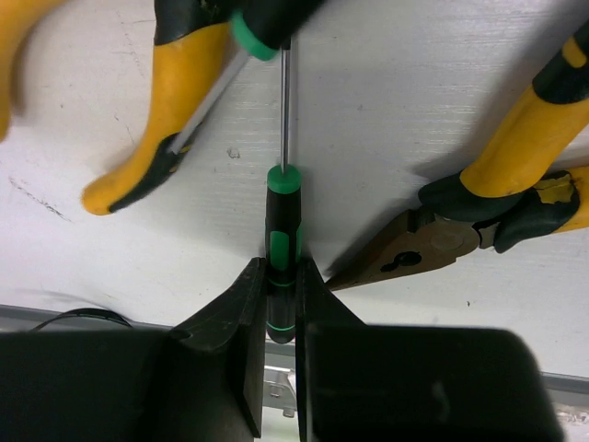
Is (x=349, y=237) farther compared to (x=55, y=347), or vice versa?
(x=349, y=237)

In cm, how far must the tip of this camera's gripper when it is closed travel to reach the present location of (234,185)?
4.5

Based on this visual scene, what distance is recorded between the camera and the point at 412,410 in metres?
0.030

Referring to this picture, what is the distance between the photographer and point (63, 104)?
0.343 ft

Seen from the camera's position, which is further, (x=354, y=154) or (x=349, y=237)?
(x=349, y=237)

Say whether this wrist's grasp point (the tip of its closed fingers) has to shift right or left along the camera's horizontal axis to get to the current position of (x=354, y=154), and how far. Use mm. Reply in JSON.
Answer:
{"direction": "right", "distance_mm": 22}

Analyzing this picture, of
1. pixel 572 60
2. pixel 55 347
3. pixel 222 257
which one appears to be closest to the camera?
pixel 55 347

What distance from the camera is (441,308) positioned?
6.15 inches

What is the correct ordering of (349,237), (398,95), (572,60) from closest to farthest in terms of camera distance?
1. (572,60)
2. (398,95)
3. (349,237)

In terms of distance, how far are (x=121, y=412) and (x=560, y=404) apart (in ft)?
0.871

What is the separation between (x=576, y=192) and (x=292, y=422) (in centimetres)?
36.3

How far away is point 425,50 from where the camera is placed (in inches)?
3.01

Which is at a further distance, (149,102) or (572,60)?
(149,102)

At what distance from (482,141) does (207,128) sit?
0.241ft

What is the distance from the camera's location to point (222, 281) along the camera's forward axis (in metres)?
0.171

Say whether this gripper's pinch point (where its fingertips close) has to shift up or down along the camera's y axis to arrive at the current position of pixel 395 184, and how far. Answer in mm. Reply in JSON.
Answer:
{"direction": "up", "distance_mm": 29}

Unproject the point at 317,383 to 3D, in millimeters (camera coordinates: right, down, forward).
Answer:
(2, 14, 32)

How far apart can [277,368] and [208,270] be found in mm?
117

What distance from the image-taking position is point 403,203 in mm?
111

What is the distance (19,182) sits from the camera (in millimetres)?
138

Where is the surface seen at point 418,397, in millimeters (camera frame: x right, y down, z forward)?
(10, 14, 30)

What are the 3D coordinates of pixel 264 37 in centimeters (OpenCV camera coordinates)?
(-0.6, -3.7, 6.9)

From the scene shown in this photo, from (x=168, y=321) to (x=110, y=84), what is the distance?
0.536 feet

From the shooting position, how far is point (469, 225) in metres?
0.099

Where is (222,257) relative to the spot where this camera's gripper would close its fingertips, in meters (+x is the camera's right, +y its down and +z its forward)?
(-0.026, -0.003, 0.005)

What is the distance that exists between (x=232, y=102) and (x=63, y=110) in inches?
2.14

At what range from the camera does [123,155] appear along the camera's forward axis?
4.60 inches
